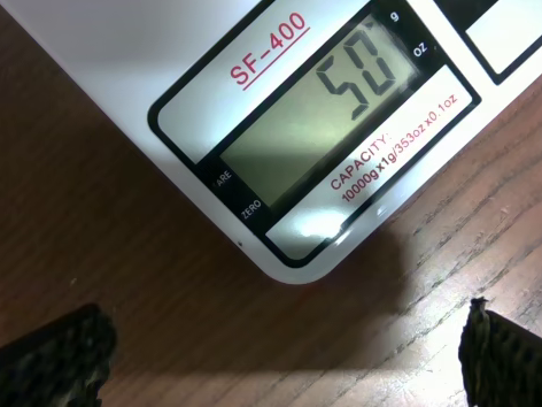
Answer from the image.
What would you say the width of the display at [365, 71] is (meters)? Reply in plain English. The physical width of the display at [365, 71] comes out to 0.019 meters.
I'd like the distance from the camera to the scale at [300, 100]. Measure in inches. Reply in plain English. In this image, the depth of the scale at [300, 100] is roughly 3.7 inches.
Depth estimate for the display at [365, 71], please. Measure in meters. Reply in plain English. Seen from the camera, the display at [365, 71] lies at a depth of 0.095 meters.
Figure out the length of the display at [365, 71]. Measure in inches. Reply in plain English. At its longest, the display at [365, 71] measures roughly 2.1 inches.
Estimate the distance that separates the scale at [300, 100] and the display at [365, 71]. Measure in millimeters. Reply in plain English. As the crow flies, the scale at [300, 100] to the display at [365, 71] is 18 millimeters.
